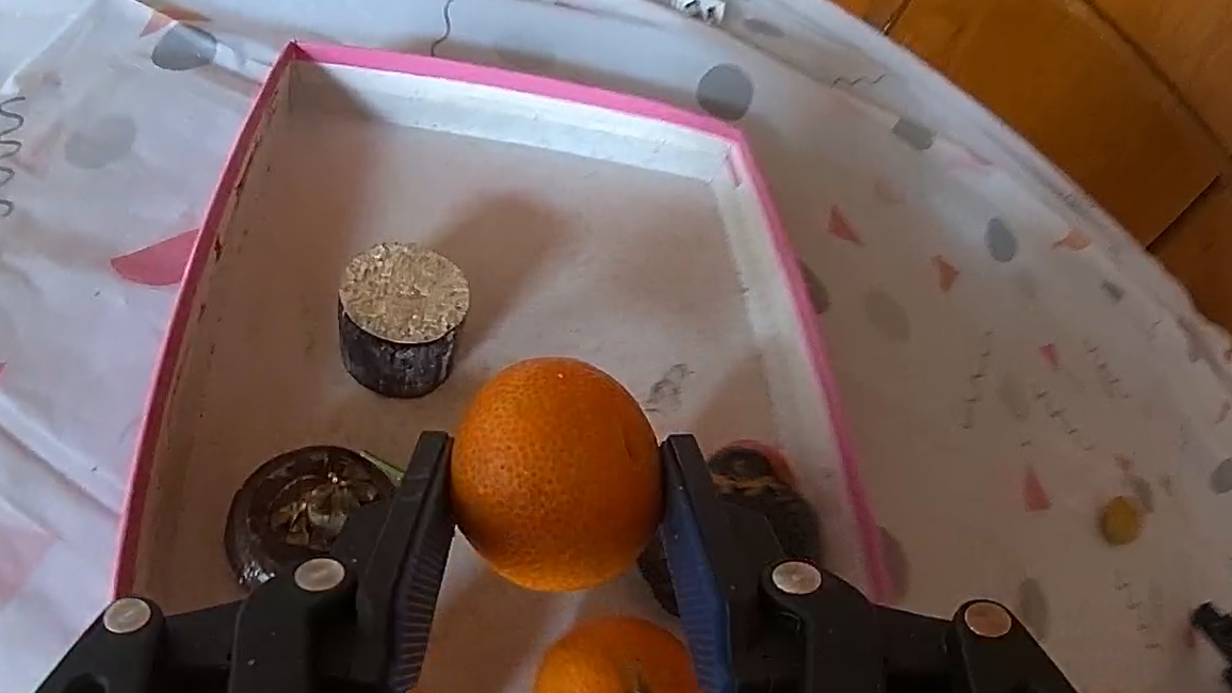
Need to know the nearer one: the orange at (556, 456) or the pink-edged tray at (615, 230).
1: the orange
2: the pink-edged tray
1
Give the 3D distance separating the pink-edged tray at (615, 230) and the orange at (556, 456).
1: 73 cm
2: 33 cm
3: 15 cm
3
What does the orange at (556, 456) measure across?
1: 6 cm
2: 2 cm
3: 3 cm
3
